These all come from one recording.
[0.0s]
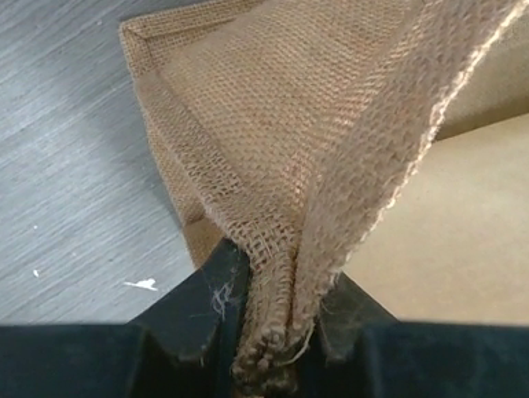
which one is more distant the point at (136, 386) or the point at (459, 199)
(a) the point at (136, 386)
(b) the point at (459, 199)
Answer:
(b)
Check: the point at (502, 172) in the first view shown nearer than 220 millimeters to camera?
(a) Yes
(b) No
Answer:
(b)
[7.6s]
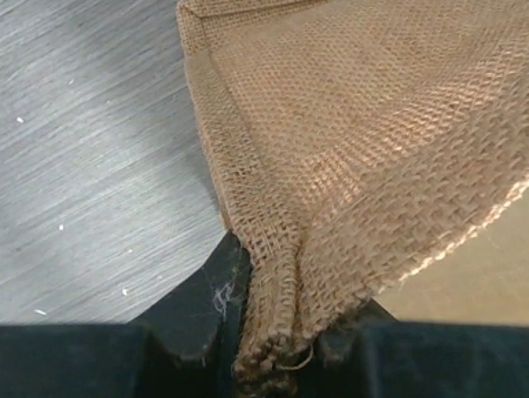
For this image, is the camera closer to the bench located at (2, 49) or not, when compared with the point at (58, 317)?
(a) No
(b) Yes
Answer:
(b)
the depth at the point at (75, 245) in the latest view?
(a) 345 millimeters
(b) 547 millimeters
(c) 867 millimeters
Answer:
(a)
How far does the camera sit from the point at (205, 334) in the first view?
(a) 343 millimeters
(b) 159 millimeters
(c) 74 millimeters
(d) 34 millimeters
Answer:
(c)
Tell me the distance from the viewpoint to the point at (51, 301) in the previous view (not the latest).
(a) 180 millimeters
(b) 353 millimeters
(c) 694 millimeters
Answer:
(b)
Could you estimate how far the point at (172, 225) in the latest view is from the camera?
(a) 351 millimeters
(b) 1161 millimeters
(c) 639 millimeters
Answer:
(a)
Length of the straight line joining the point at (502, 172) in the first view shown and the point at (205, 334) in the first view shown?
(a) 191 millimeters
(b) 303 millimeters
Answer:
(b)
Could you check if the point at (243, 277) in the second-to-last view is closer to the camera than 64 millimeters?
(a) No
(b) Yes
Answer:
(a)
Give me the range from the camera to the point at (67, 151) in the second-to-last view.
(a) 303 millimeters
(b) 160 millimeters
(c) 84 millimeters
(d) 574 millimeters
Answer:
(a)
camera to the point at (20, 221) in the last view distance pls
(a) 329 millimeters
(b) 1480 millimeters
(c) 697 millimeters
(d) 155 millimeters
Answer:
(a)
